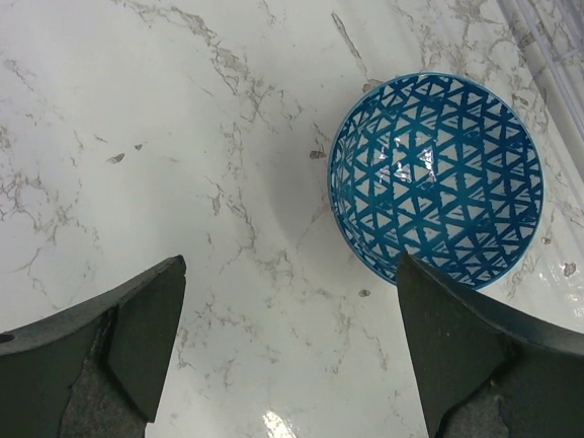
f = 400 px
Input: Give the 3D distance separating the blue-latticed bowl near [435, 178] and the point at [24, 6]. Report lengths in centimeters.
Output: 28.5cm.
Input: how far away is the blue-latticed bowl near [435, 178] from the camera in this shot
Report lengths in centimeters.
Output: 25.3cm.
Input: What's the camera's distance to the point at [285, 315], in centimeters?
Output: 24.8cm.
